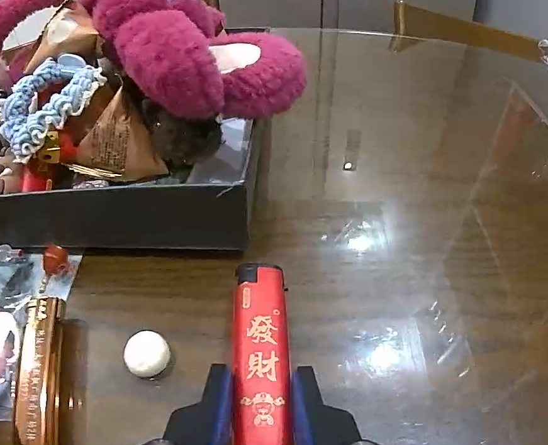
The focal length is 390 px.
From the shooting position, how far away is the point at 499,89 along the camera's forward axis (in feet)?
1.092

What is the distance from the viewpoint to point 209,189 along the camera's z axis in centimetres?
15.2

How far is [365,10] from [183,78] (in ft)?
3.758

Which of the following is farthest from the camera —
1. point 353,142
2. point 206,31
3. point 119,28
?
point 353,142

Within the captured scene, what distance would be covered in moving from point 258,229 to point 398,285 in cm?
7.5

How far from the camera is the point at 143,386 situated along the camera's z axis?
139 mm

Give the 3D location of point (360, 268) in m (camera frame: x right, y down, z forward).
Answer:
(0.041, 0.021, 0.179)

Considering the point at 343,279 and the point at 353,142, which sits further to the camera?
the point at 353,142

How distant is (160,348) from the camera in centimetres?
14.2

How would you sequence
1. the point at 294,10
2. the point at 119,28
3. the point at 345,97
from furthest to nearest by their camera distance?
the point at 294,10
the point at 345,97
the point at 119,28

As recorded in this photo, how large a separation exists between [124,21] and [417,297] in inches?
8.13

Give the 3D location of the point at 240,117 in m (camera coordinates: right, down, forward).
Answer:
(-0.016, -0.051, 0.184)

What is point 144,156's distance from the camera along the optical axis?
19.6 centimetres

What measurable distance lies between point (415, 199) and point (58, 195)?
0.614 feet

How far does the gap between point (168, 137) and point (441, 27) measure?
1.472 feet

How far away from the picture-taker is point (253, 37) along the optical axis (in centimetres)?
18.7

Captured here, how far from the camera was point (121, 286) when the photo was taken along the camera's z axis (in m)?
0.173

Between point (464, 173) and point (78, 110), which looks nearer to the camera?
point (78, 110)

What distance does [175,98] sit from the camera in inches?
6.38

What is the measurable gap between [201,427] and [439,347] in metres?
0.112

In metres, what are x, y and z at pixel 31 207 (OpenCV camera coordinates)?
(-0.116, -0.011, 0.160)

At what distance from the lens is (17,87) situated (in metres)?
0.176
